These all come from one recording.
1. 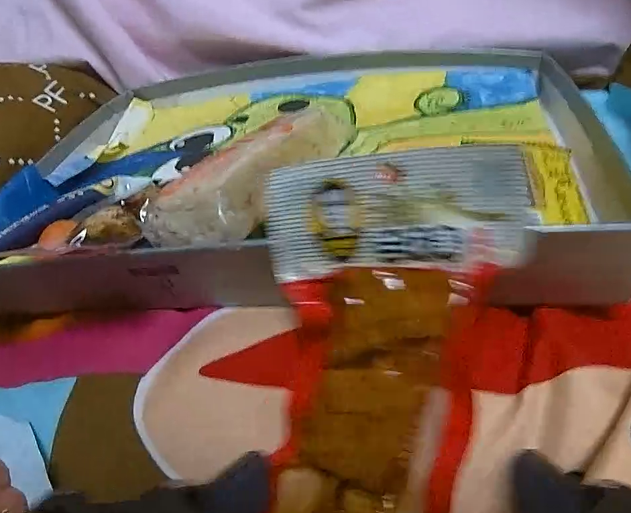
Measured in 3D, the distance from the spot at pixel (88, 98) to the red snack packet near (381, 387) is fifteen inches.
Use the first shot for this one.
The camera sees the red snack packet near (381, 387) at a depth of five inches.
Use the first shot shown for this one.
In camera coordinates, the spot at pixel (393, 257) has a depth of six inches.
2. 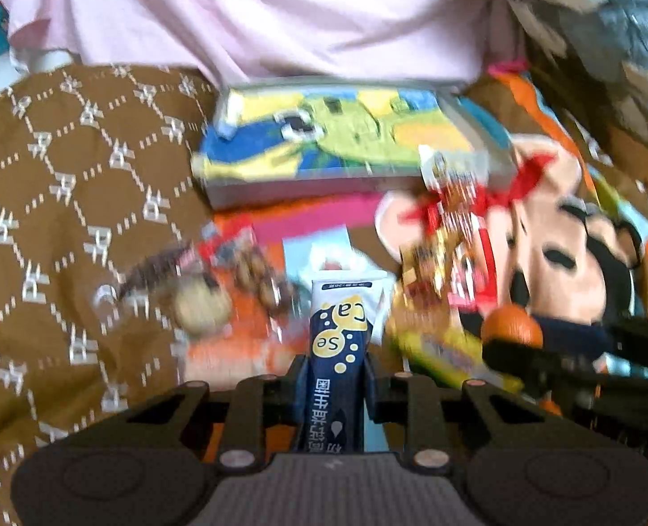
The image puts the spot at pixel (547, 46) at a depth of fifteen inches.
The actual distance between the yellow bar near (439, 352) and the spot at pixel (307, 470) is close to nine inches.
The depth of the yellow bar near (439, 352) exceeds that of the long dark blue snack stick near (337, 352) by four inches.
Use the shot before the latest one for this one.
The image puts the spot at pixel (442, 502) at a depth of five inches.
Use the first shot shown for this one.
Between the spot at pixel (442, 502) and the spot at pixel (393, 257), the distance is three inches.
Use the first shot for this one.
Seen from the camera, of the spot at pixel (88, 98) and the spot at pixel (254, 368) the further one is the spot at pixel (88, 98).
